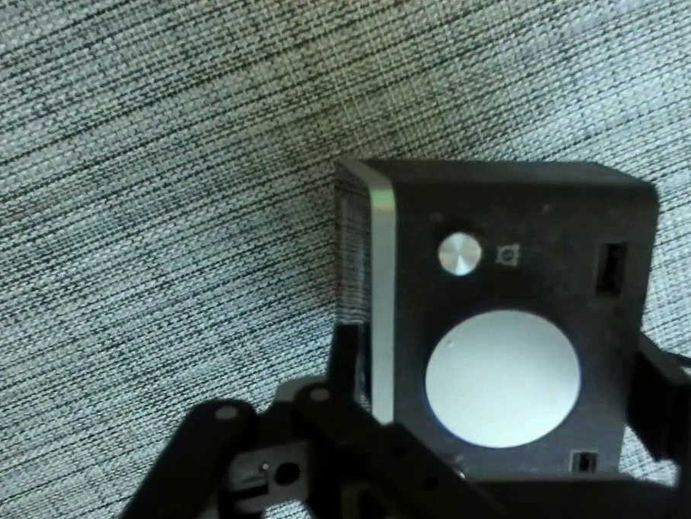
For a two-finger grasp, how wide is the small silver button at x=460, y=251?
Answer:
1.1 cm.
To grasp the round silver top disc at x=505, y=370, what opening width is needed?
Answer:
4.0 cm.
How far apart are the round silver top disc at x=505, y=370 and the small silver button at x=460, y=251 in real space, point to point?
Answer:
3.3 cm.
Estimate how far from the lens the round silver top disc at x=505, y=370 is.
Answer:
14.4 cm.
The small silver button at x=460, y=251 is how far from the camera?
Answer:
13.7 cm.
